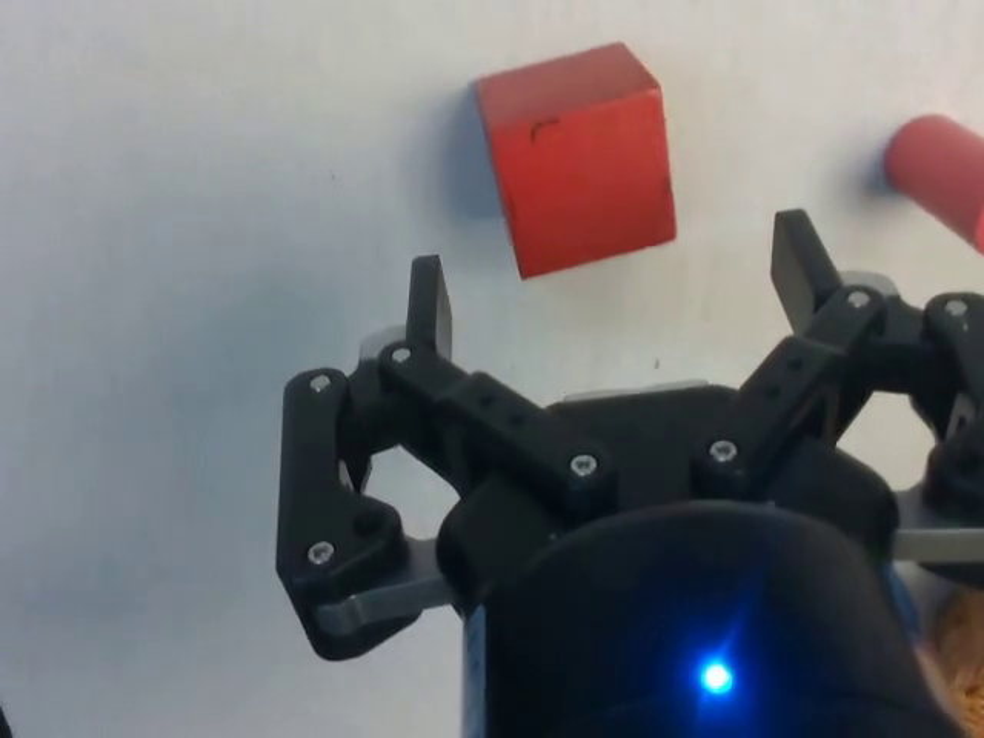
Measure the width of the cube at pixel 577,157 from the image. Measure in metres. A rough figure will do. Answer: 0.05 metres
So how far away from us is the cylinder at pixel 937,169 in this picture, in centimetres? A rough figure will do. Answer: 31 centimetres
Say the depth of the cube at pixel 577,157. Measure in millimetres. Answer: 265 millimetres
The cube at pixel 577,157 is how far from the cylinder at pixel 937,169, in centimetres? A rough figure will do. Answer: 13 centimetres
